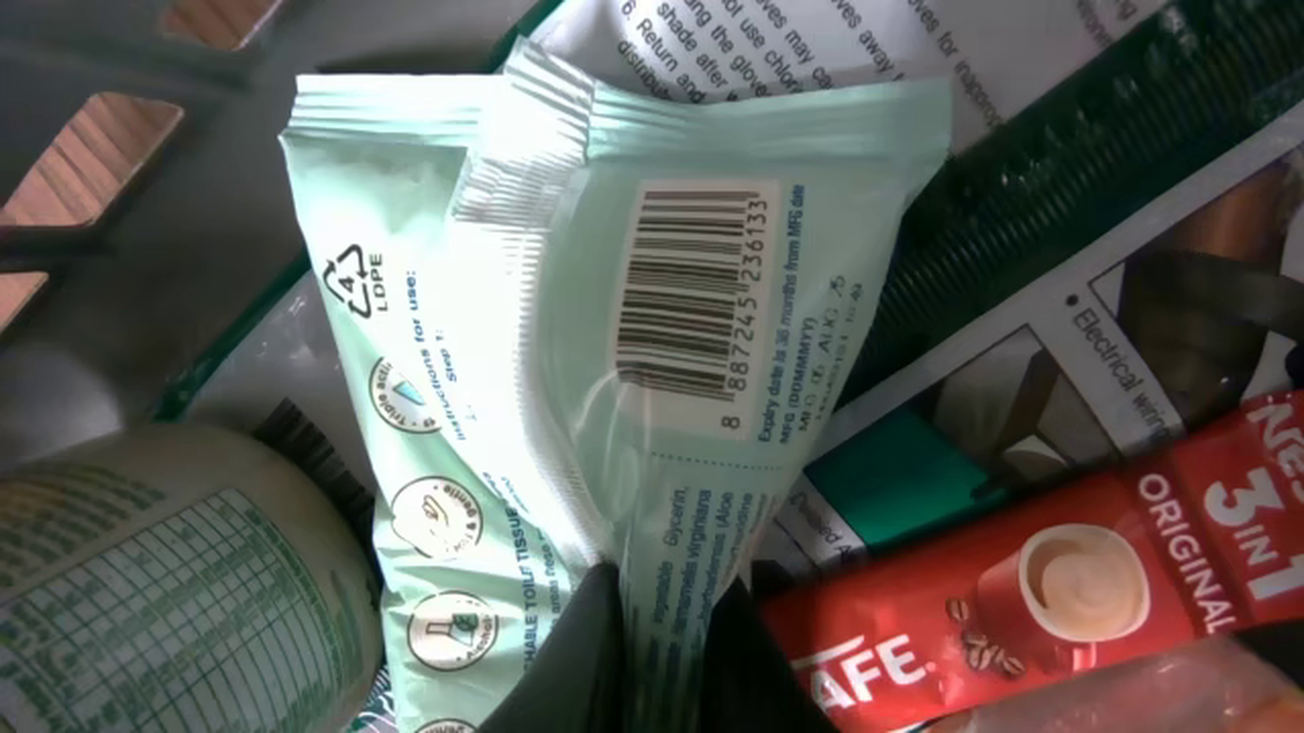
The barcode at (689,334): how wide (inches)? 0.8 inches
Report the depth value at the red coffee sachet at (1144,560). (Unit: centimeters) 9.3 centimeters
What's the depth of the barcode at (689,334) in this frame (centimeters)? 9.0 centimeters
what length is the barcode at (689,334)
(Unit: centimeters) 2.9 centimeters
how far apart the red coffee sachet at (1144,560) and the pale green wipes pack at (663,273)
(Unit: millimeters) 80 millimeters
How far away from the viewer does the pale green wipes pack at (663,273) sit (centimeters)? 9.1 centimeters
